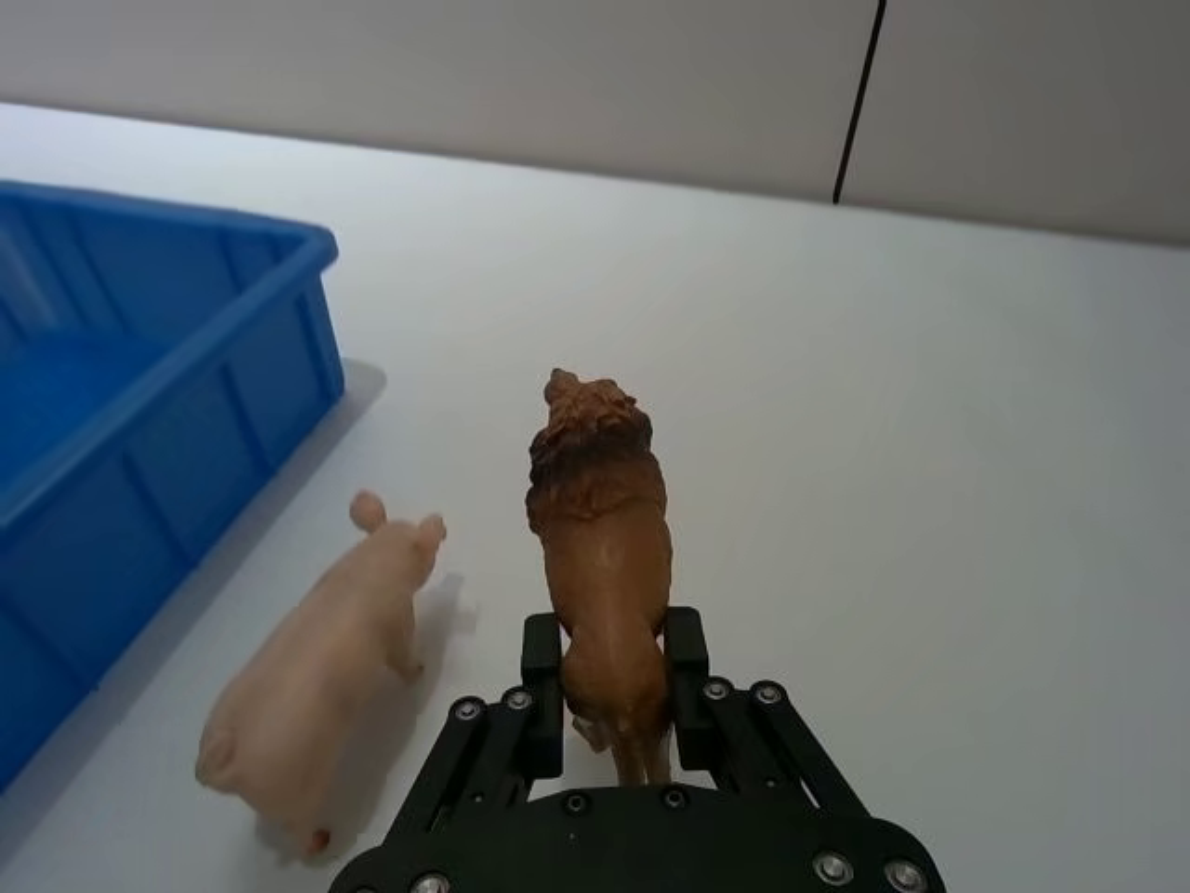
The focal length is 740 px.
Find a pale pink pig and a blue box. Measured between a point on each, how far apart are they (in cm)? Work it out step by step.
Pale pink pig: pixel (283, 717), depth ≈ 16.6 cm
Blue box: pixel (171, 363), depth ≈ 22.0 cm
Gap in the image plane ≈ 10.4 cm
Depth gap = 22.0 − 16.6 = 5.4 cm
Straight-line distance = √(gap in the image plane² + depth gap²) = √(10.4² + 5.4²) = 11.7 cm
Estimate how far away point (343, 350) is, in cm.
34.7
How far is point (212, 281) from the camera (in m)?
0.308
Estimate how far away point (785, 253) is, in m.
0.425
